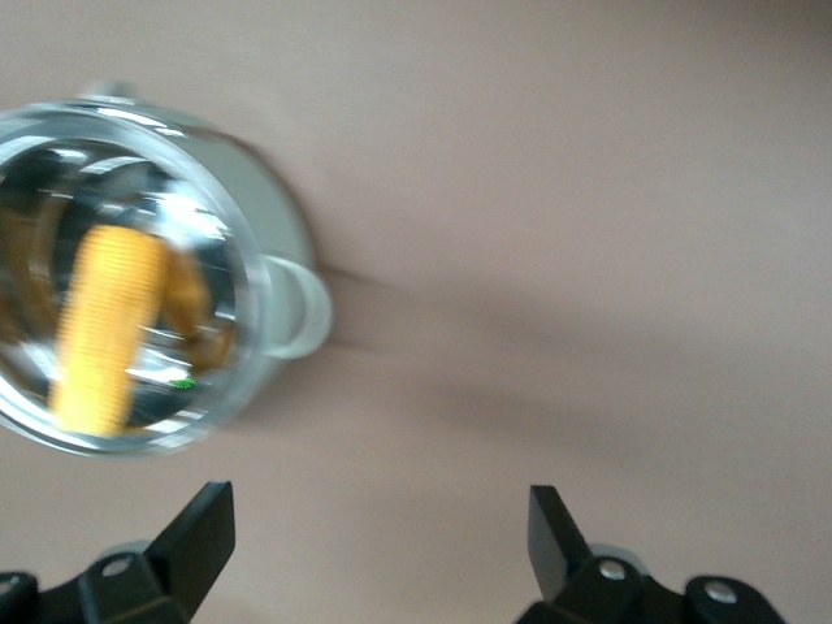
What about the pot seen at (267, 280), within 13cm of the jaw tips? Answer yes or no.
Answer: No
